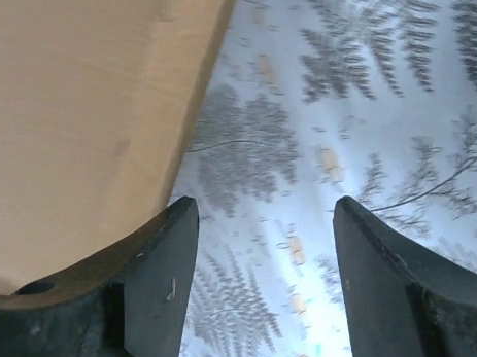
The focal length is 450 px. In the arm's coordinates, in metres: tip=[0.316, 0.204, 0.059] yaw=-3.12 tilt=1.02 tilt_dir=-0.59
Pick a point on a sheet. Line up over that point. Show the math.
Sheet: pixel (455, 80)
Where the gripper would land: (376, 167)
Error right in the image ≈ 0.030 m
Error up in the image ≈ 0.040 m
Image right, in the arm's axes = (cos(yaw), sin(yaw)) = (cos(-3.12), sin(-3.12)) = (-1.000, -0.022)
Image up, in the arm's axes = (-sin(yaw), cos(yaw)) = (0.022, -1.000)
Move = error right * image right + error up * image up = 0.030 * (-1.000, -0.022) + 0.040 * (0.022, -1.000) = (-0.029, -0.041) m
New position = tip + move = (0.316, 0.204) + (-0.029, -0.041) = (0.287, 0.163) m
Length of the move = sqrt((-0.029)^2 + (-0.041)^2) = 0.050 m
Already lined up (within 0.02 m)? 0.050 >= 0.02, so no
